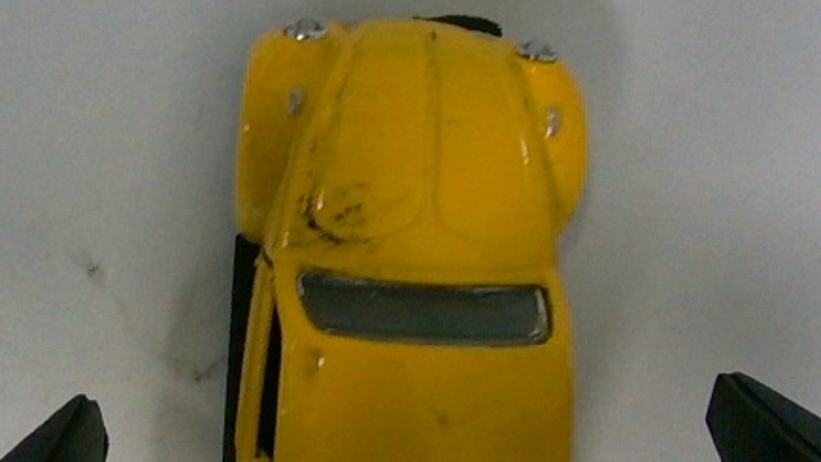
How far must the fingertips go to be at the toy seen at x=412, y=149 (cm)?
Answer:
Approximately 3.4 cm
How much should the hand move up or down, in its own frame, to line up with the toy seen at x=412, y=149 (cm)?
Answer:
Up by 3.3 cm
